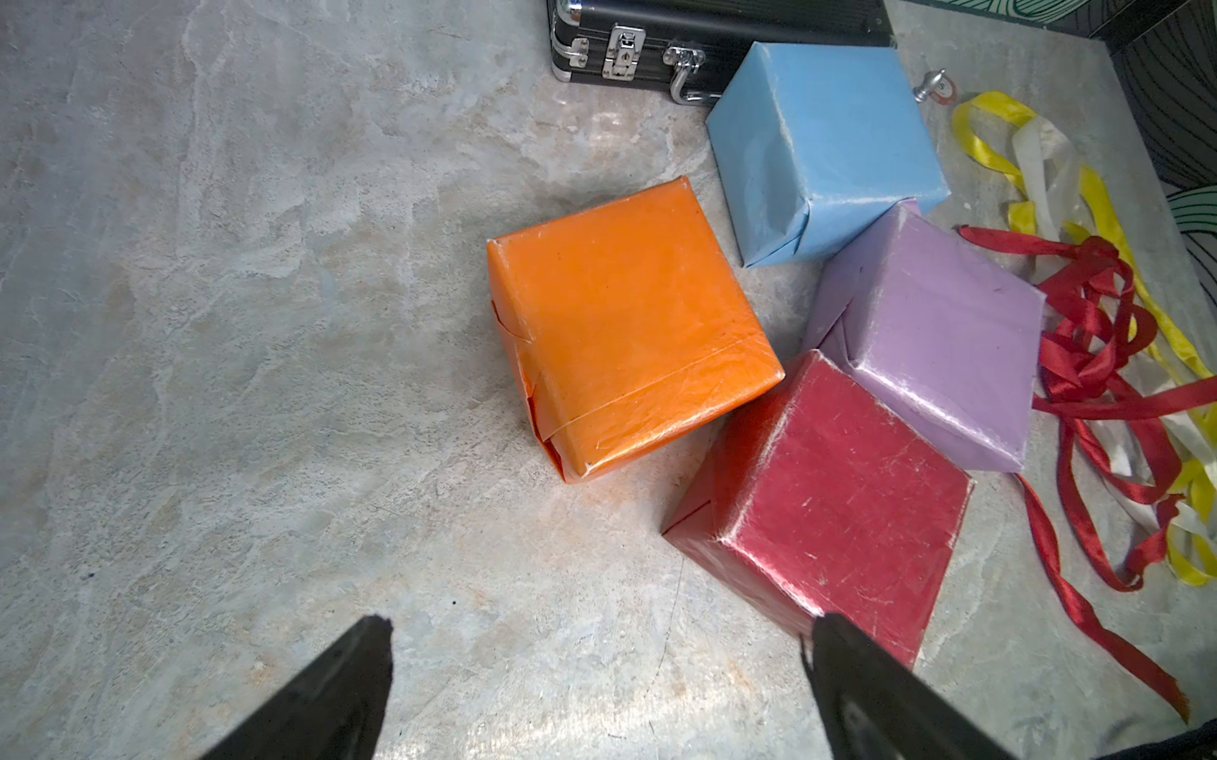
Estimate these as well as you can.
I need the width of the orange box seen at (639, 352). 14.0 cm
